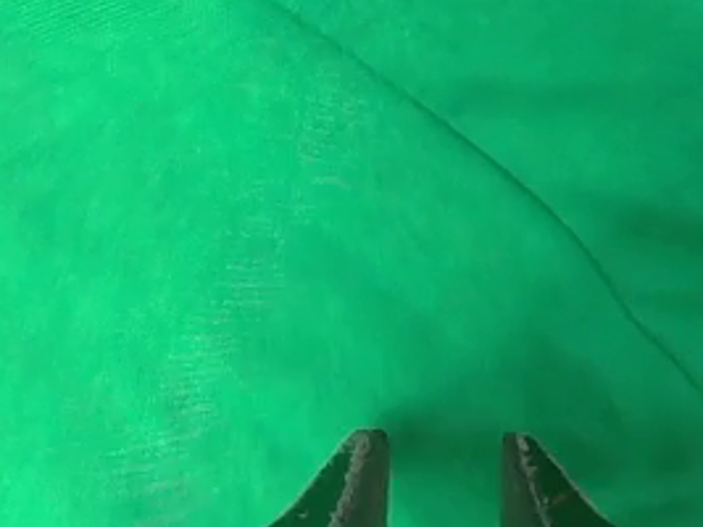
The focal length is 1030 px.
Can you estimate how far the spot at pixel 53,375 is from the spot at pixel 182,59 in cm? Reply in plain English.
=> Estimated: 4.8 cm.
What's the distance from my viewpoint to the spot at pixel 46,415 in cm? Reply in plain English.
=> The camera is 15.0 cm from the spot at pixel 46,415.
What is the depth value of the spot at pixel 180,465 in cm? Reply in plain English.
=> The spot at pixel 180,465 sits about 15.1 cm away.
Next, the distance between the spot at pixel 493,90 and the spot at pixel 46,415. I need it in cm. Reply in plain English.
=> The distance is about 7.8 cm.
I'd like the distance from the camera to the spot at pixel 493,90. I need it in cm. Reply in plain English.
=> Approximately 14.3 cm.
